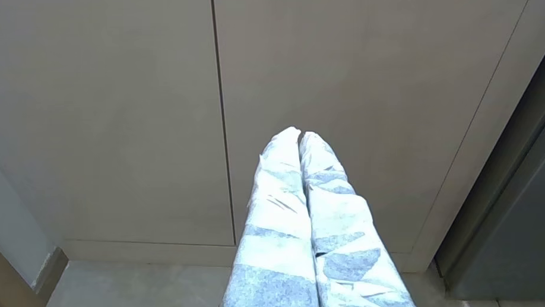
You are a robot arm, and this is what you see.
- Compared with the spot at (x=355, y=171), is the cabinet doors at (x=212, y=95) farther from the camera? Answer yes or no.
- No.
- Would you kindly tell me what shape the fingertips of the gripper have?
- Rounded and tapered
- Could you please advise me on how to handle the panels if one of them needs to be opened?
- Ease the panel open gently by its edge, and stop if it resists.
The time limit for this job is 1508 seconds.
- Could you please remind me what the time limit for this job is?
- The time limit for this job is 1508 seconds.
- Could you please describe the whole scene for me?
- Two long gripper fingers wrapped in pale, blue-and-white patterned material reach toward a pair of flat beige panels that look like cabinet doors. A narrow dark gap runs between the panels, and a light grey floor is visible below them. A darker grey surface stands at the right side.
